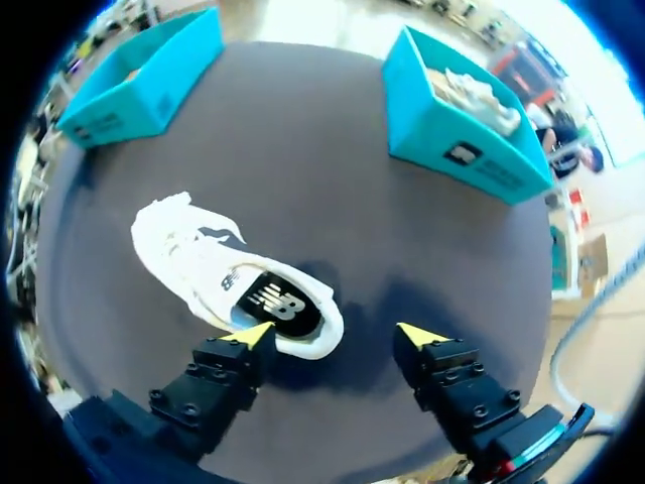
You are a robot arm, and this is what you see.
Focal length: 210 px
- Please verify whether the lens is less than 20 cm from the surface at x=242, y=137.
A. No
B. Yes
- A
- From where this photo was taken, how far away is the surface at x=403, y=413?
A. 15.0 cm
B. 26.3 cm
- B
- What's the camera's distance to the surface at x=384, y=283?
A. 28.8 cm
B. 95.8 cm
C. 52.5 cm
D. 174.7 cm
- A
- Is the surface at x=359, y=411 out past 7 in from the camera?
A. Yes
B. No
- A
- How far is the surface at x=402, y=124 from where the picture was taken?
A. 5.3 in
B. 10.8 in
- B
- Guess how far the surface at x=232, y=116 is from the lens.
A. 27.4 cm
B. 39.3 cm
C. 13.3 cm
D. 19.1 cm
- A
